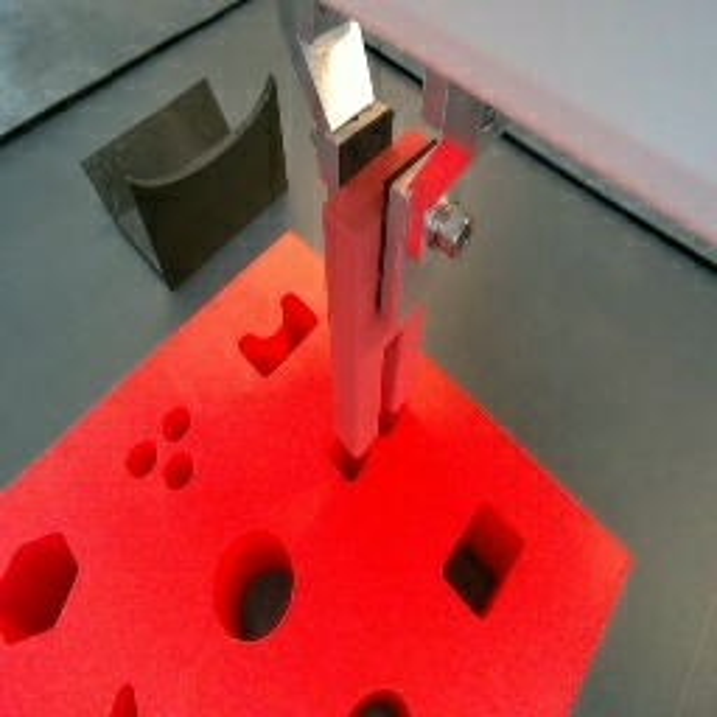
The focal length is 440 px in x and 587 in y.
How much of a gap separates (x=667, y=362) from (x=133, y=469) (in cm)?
33.5

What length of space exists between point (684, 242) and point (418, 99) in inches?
9.67

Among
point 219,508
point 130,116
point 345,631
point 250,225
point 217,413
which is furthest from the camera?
point 130,116

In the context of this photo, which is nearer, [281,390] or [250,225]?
[281,390]

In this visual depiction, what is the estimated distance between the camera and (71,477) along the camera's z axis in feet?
0.69

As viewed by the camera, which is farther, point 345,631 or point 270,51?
point 270,51

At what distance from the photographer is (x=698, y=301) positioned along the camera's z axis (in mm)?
317

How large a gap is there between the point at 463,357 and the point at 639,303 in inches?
5.47

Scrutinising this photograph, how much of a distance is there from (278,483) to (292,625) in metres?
0.05

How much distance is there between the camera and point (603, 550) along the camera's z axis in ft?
0.63

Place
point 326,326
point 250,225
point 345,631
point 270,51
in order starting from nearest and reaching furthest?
point 345,631
point 326,326
point 250,225
point 270,51

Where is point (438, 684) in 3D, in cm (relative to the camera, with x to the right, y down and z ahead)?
(3.5, 9.6, 17.1)

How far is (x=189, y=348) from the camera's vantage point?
0.794 feet

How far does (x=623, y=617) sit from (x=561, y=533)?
70mm

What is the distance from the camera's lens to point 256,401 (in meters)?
0.23

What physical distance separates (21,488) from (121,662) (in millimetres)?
86

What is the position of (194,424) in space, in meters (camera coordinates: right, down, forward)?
(-0.079, 0.024, 0.222)

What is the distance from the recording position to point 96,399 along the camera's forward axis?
0.29 meters

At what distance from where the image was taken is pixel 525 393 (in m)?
0.29

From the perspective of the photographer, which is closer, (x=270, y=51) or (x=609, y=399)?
(x=609, y=399)

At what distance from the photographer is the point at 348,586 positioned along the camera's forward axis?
188mm

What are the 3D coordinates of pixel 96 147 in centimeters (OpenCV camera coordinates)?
(-23.5, -14.9, 40.2)

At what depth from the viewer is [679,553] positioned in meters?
0.24
